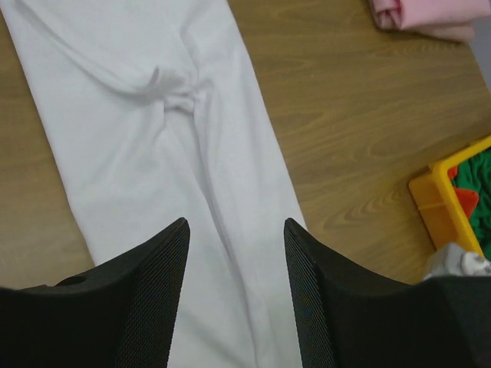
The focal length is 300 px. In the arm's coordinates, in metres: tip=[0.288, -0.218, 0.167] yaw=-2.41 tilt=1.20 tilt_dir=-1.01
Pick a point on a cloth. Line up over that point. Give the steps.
Cloth: at (153, 138)
Where the gripper would land: (177, 249)
Error right in the picture ~ -0.031 m
Error up in the picture ~ 0.105 m
Picture right, in the arm's axes = (cos(yaw), sin(yaw)) = (cos(-2.41), sin(-2.41)) = (-0.744, -0.668)
Picture up, in the arm's axes = (-sin(yaw), cos(yaw)) = (0.668, -0.744)
Move = error right * picture right + error up * picture up = -0.031 * (-0.744, -0.668) + 0.105 * (0.668, -0.744) = (0.093, -0.057) m
New position = tip + move = (0.288, -0.218) + (0.093, -0.057) = (0.381, -0.275) m
Distance to move = sqrt(0.093**2 + (-0.057)**2) = 0.109 m
Already lined up (within 0.02 m)? 0.109 >= 0.02, so no
